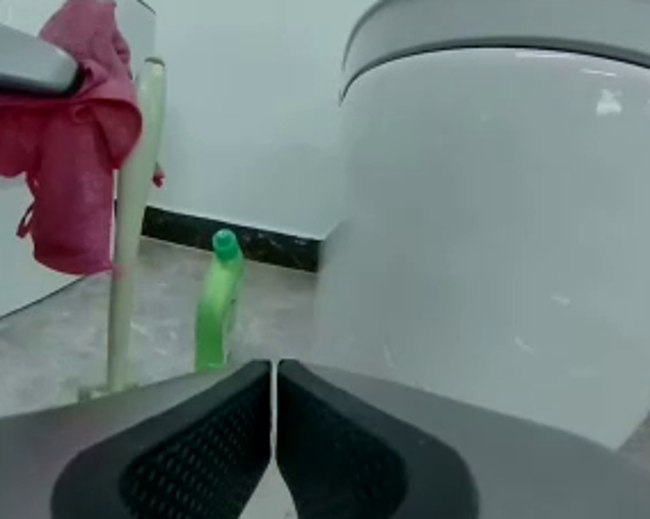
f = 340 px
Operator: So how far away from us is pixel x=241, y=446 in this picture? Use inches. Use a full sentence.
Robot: Pixel x=241, y=446 is at a depth of 3.7 inches.
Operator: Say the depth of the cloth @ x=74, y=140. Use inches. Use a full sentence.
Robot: The depth of the cloth @ x=74, y=140 is 5.9 inches.
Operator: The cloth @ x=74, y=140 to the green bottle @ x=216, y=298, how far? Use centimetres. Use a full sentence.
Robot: Between the cloth @ x=74, y=140 and the green bottle @ x=216, y=298, the distance is 29.5 centimetres.
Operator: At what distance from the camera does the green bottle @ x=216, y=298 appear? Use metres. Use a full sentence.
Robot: Looking through the camera, the green bottle @ x=216, y=298 is about 0.422 metres away.
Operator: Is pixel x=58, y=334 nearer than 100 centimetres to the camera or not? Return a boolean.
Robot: True
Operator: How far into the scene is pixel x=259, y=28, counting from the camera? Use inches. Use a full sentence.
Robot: Pixel x=259, y=28 is at a depth of 28.0 inches.
